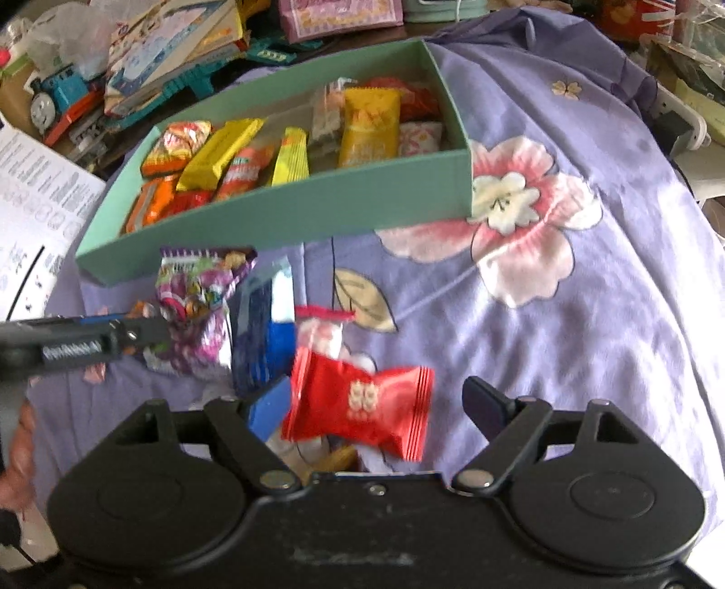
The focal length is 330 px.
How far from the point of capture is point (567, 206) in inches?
8.22

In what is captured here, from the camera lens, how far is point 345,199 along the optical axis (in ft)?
0.683

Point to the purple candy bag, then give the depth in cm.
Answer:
(195, 299), 20.7 cm

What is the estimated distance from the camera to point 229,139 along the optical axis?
317 mm

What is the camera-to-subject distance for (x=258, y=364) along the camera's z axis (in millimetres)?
181

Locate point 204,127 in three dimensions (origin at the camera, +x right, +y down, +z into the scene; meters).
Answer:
(-0.225, -0.225, 0.358)

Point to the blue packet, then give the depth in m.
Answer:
(268, 325), 0.187 m

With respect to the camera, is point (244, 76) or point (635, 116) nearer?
point (635, 116)

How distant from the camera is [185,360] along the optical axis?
0.195m

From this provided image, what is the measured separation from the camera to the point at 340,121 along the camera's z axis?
26.7 centimetres

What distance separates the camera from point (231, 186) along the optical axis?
0.277 m

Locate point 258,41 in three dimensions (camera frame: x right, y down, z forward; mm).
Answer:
(-216, -475, 457)

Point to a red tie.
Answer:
(326, 312)

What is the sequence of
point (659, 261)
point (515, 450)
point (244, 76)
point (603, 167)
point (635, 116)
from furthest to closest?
point (244, 76) > point (635, 116) > point (603, 167) > point (659, 261) > point (515, 450)

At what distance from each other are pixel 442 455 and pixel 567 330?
97 millimetres

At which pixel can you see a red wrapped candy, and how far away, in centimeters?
(363,408), 16.2 centimeters

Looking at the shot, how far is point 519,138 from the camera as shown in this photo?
0.836 ft

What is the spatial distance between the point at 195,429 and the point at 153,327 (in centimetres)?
13.9

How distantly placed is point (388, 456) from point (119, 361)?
0.241 m

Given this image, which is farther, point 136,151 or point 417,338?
point 136,151

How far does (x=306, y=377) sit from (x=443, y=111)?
244mm
